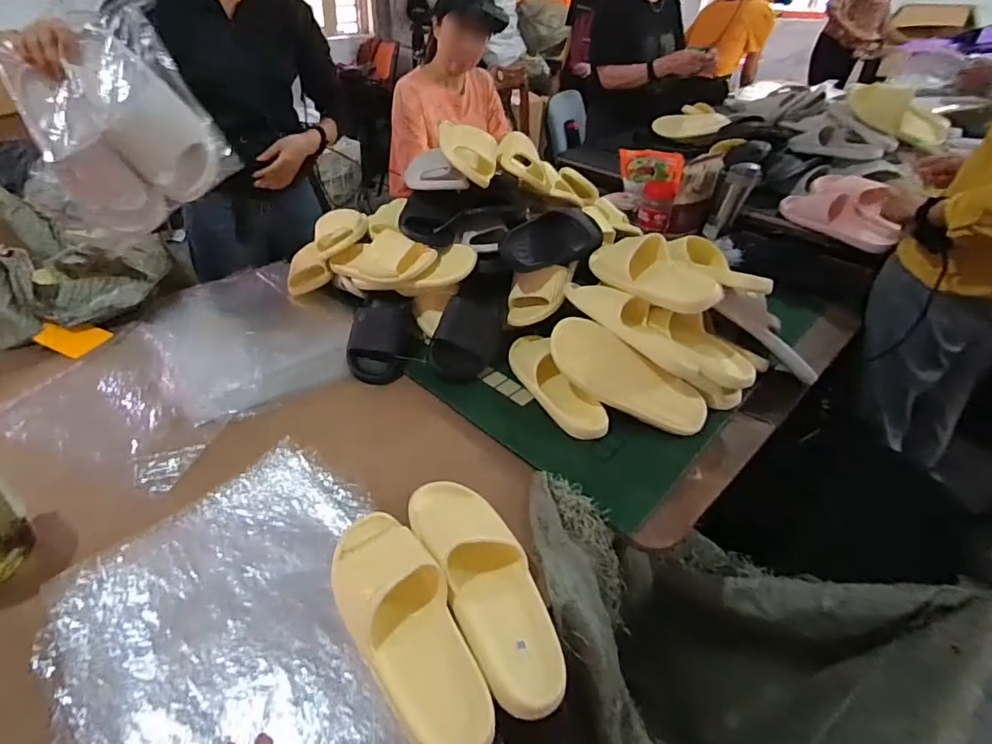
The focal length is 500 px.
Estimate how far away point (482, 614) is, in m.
0.54
